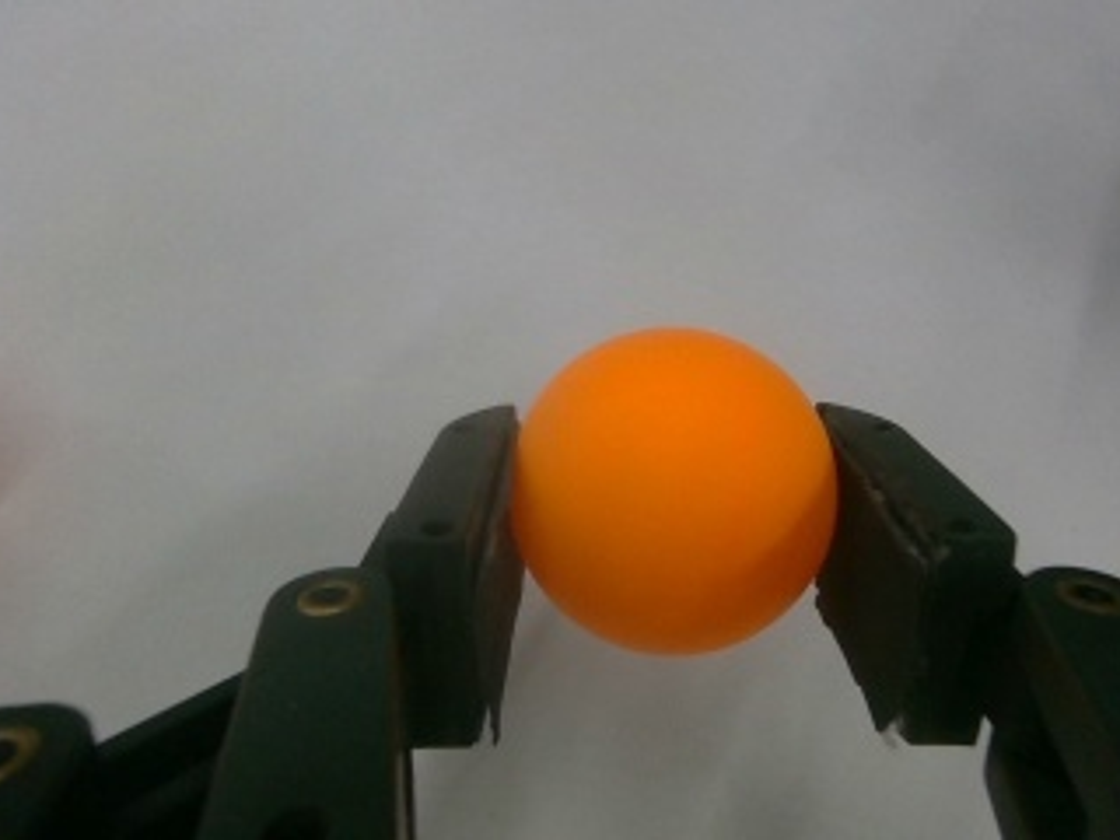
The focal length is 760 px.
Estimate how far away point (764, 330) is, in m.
0.188
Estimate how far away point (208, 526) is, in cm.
13.8
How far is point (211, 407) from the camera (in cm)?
14.9
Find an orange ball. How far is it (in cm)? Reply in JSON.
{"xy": [677, 481], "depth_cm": 7.5}
